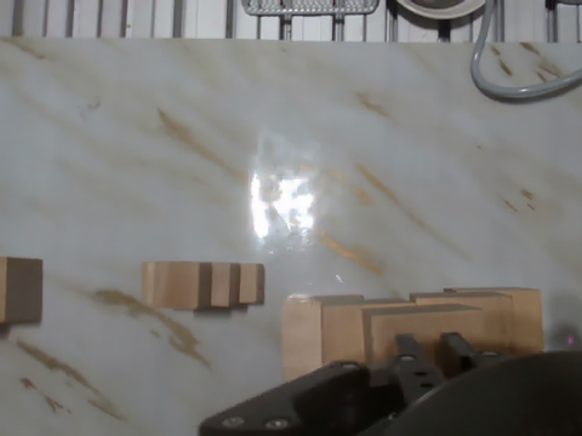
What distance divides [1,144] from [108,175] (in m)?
0.093

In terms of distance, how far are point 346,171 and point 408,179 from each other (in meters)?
0.052

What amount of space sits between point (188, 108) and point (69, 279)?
0.557 feet

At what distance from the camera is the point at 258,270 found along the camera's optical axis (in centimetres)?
43.0

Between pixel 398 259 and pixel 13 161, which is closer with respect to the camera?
pixel 398 259

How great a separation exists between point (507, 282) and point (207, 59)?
310mm

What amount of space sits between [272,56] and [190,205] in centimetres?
14.3

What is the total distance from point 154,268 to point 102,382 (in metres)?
0.144

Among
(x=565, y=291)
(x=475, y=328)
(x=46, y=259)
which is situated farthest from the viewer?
(x=46, y=259)

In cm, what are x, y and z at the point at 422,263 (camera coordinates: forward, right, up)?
(44.2, 10.8, -3.7)

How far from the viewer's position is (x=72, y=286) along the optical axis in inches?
18.19

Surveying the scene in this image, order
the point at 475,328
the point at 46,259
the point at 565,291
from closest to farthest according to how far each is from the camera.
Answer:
1. the point at 475,328
2. the point at 565,291
3. the point at 46,259

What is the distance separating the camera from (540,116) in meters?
0.444

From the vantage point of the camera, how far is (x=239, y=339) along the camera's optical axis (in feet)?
1.469

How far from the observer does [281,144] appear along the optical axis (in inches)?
18.10

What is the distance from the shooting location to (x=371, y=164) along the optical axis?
45.2 cm

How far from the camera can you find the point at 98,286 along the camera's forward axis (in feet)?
1.511

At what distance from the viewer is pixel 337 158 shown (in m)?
0.455

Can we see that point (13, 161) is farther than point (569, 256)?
Yes

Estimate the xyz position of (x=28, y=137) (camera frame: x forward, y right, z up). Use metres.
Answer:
(0.476, -0.217, 0.067)

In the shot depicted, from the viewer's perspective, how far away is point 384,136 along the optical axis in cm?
45.3

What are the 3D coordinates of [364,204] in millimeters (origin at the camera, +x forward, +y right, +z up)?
(450, 61, 12)

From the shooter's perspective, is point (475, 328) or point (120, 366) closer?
point (475, 328)
